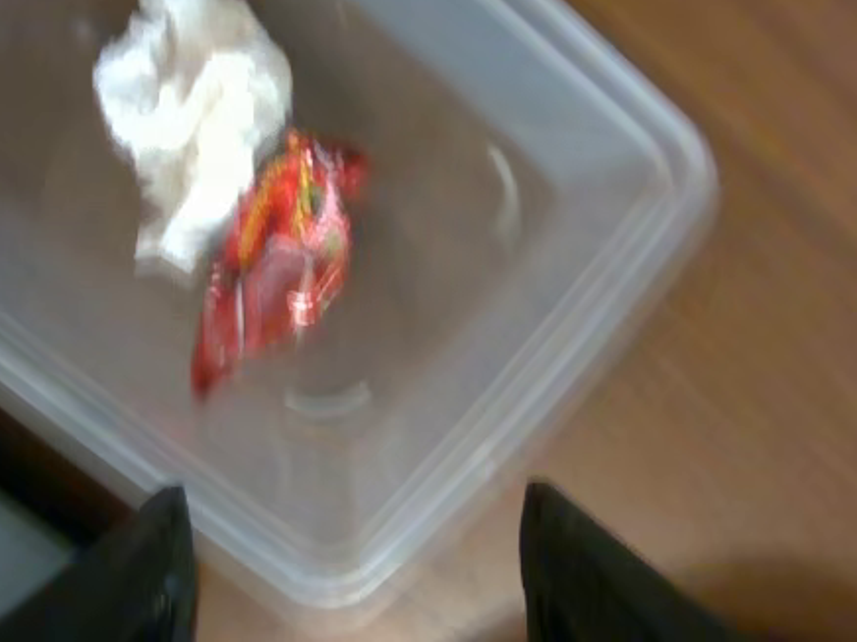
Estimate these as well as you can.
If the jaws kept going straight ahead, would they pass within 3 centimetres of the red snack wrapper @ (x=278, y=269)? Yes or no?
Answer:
No.
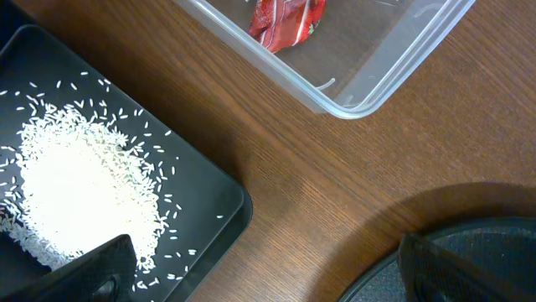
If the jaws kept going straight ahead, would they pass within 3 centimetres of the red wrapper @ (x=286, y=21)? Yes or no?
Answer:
No.
